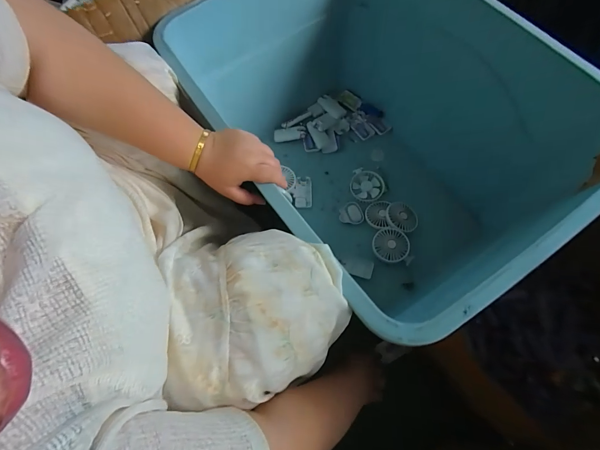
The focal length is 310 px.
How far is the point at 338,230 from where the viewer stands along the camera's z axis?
0.81 meters

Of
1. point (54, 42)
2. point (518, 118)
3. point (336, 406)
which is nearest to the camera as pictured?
point (54, 42)

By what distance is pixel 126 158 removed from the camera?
17.84 inches

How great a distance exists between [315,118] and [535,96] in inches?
20.55

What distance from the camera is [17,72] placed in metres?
0.28

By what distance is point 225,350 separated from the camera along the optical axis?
12.52 inches

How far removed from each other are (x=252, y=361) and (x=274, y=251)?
4.69 inches

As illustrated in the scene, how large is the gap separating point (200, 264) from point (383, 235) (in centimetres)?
51.0

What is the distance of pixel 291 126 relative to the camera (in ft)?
2.97

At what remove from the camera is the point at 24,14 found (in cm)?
29.3

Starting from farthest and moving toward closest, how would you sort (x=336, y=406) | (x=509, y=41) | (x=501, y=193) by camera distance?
(x=501, y=193) → (x=509, y=41) → (x=336, y=406)

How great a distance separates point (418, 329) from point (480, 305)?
0.258 feet

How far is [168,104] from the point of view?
1.296 feet

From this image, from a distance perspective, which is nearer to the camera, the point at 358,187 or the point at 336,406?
the point at 336,406

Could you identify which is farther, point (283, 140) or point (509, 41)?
point (283, 140)

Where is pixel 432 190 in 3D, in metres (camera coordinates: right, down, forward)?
(0.348, -0.090, 0.816)

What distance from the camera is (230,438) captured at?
0.912 feet

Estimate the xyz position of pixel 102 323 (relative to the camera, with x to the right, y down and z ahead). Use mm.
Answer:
(-137, 69, 216)

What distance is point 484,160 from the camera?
73.5 cm

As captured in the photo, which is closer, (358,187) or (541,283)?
(541,283)

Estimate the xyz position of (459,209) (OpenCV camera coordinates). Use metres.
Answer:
(0.399, -0.038, 0.779)

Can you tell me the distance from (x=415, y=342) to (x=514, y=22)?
0.56m

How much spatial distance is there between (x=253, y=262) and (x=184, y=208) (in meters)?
0.25
